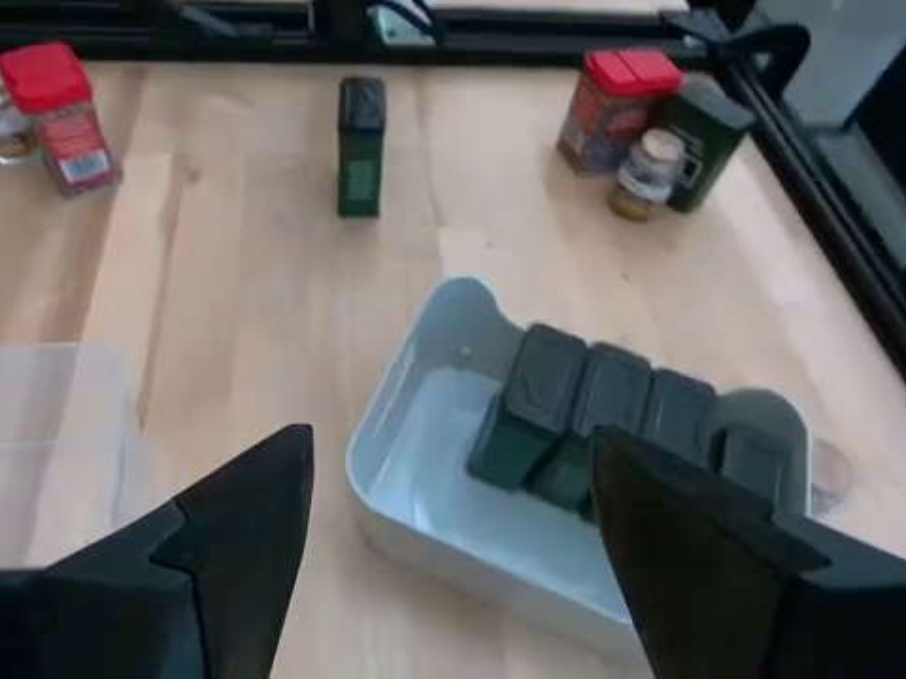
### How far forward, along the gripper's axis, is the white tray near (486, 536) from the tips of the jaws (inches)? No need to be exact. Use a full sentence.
Along the tool axis, the white tray near (486, 536) sits beyond the tool tip by 7 inches.

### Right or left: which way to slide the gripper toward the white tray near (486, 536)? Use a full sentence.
To grasp the white tray near (486, 536), the jaws have to slide right.

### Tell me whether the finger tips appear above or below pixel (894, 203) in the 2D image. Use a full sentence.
In the 2D image, the finger tips are below pixel (894, 203).

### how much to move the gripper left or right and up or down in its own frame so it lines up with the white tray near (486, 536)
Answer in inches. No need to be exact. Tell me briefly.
Shift 1 inch to the right and 6 inches down.

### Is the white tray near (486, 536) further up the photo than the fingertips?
No.

